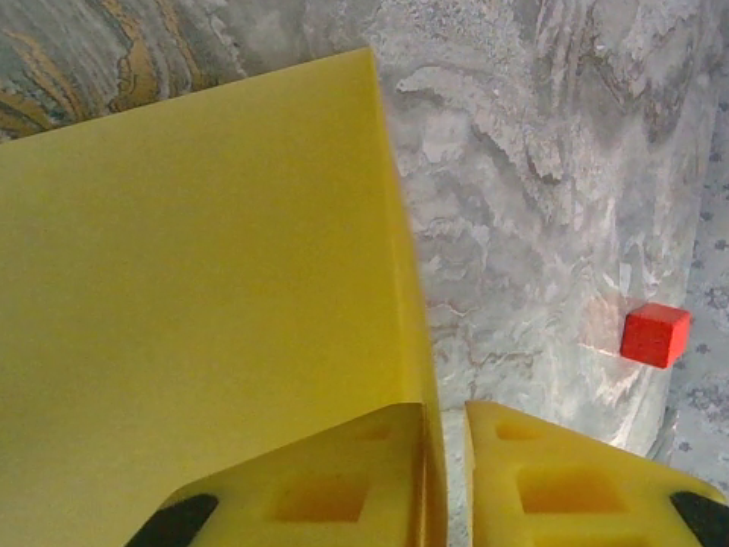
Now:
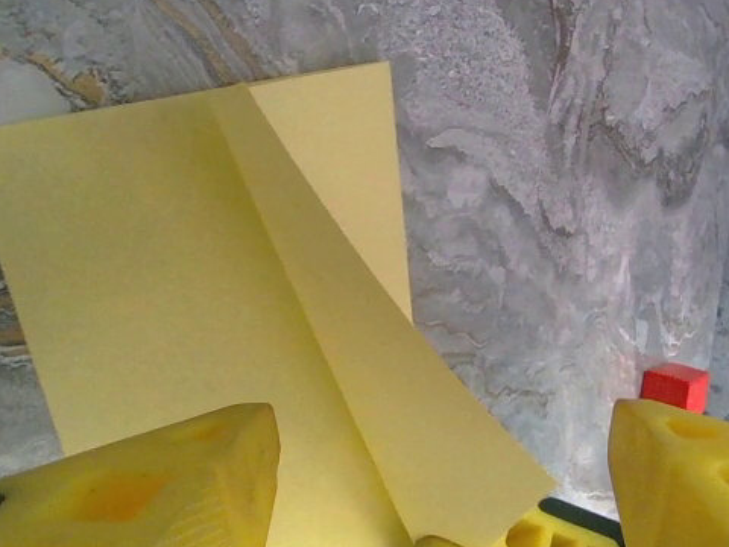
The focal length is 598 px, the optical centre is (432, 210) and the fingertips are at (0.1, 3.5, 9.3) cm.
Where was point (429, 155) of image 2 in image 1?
[400, 101]
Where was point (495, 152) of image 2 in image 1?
[477, 93]
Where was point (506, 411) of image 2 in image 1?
[491, 378]
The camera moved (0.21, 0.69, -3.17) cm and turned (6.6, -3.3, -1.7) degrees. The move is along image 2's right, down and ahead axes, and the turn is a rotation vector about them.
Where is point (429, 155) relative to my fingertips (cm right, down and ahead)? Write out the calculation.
In image 1: (400, 101)
Lens distortion: small
Without the rotation = (400, 101) rotated by (-6.6, 3.3, 1.7) degrees = (437, 171)
Shift in y = 171 - 155 = 16 px
Pixels from centre = 171 - 210 = -39 px
Depth = (focal length · move down - pixels from centre · move ahead) / shift = (598 · 0.69 - (-39) · (-3.17)) / 16 = (412.62 - 123.63) / 16 = 288.99 / 16 = 18.1 cm
Right of the camera = (x - centre x) · depth / focal length = (429 - 432) · 18.1 / 598 = -0.1 cm
Down from the camera = (y - centre y) · depth / focal length = (155 - 210) · 18.1 / 598 = -1.7 cm
From the fingertips = (right, down, depth) - fingertips = (-0.1, -1.7, 18.1) - (0.1, 3.5, 9.3) = (-0.2, -5.2, 8.8) cm
Would closing now pinch that exact spot? no
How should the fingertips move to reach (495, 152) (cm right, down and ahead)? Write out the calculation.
In image 1: (477, 93)
Lens distortion: small
Without the rotation = (477, 93) rotated by (-6.6, 3.3, 1.7) degrees = (513, 165)
Shift in x = 513 - 495 = 18 px
Pixels from centre = 513 - 432 = 81 px
Depth = (focal length · move right - pixels from centre · move ahead) / shift = (598 · 0.21 - 81 · (-3.17)) / 18 = (125.58 - (-256.77)) / 18 = 382.35 / 18 = 21.2 cm
Right of the camera = (x - centre x) · depth / focal length = (495 - 432) · 21.2 / 598 = 2.2 cm
Down from the camera = (y - centre y) · depth / focal length = (152 - 210) · 21.2 / 598 = -2.1 cm
From the fingertips = (right, down, depth) - fingertips = (2.2, -2.1, 21.2) - (0.1, 3.5, 9.3) = (2.1, -5.6, 11.9) cm
Would closing now pinch that exact spot? no
